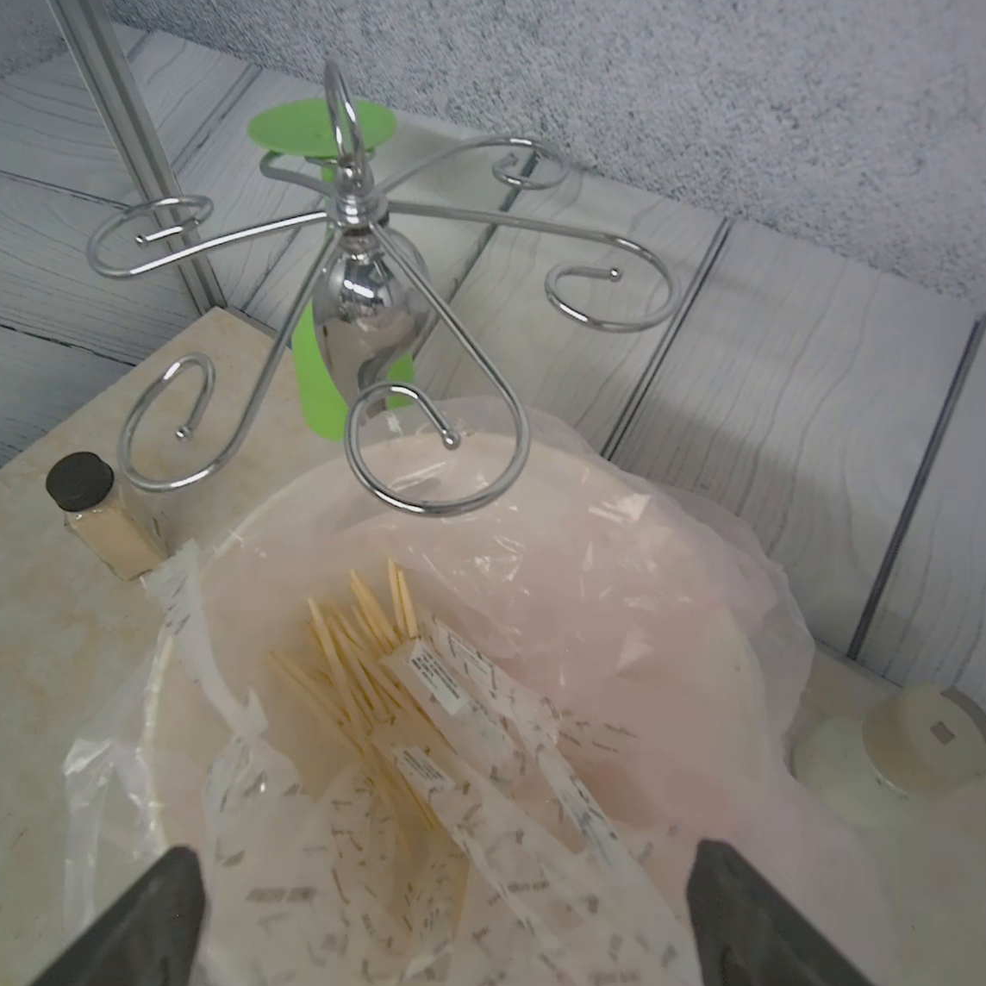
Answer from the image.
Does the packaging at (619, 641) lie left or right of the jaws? right
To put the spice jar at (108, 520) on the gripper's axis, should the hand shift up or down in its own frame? down
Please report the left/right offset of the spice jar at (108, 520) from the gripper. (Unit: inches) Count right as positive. -10.0
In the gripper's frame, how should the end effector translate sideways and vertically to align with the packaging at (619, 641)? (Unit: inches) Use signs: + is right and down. 2.4, 1.7
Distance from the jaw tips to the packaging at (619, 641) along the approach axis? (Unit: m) 0.110
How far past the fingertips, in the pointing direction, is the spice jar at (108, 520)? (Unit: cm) 31.5
